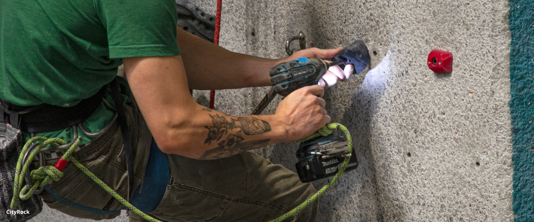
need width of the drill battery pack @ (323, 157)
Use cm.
I'd put it at 7.7 cm.
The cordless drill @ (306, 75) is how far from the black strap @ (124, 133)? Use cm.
They're about 36.2 cm apart.
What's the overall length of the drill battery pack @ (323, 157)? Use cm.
My estimate is 11.4 cm.
